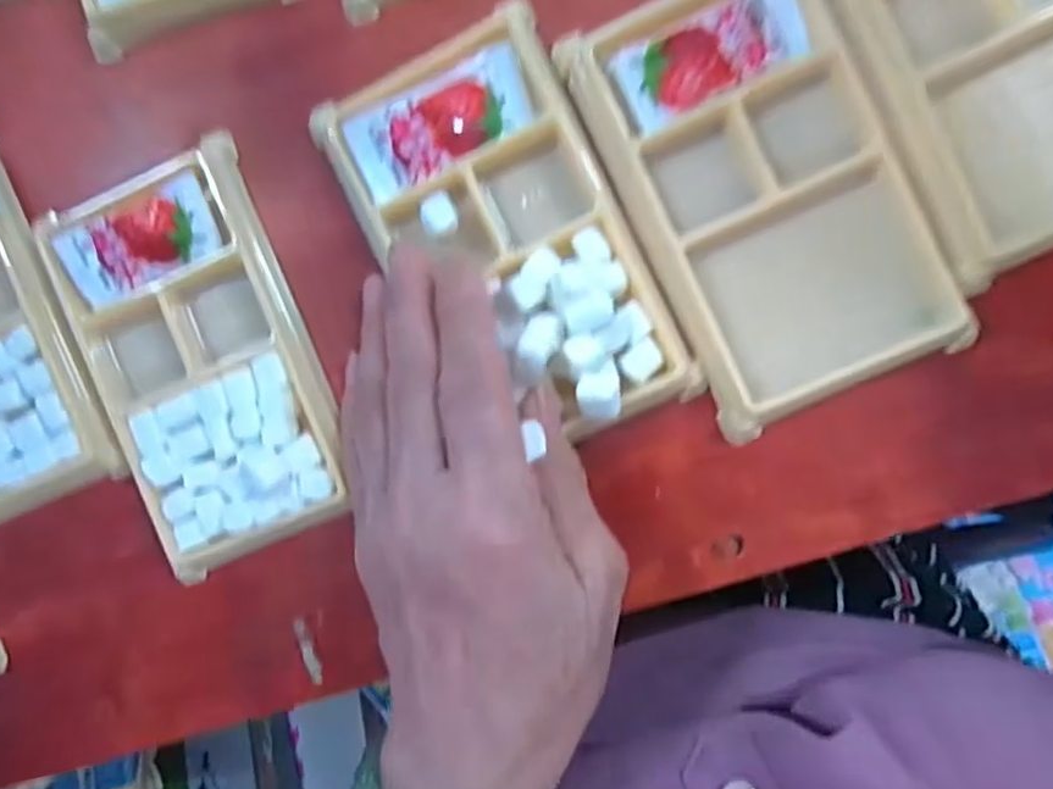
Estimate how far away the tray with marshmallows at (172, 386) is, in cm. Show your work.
Edges: (129, 179), (277, 540)
Physical size ≈ 13.4 cm
Size in the image = √((277 − 129)² + (540 − 179)²) = 390 px
Focal length ≈ 730 px
Distance = focal length × physical size ÷ size in the image = 730 × 13.4 ÷ 390 = 25.1 cm
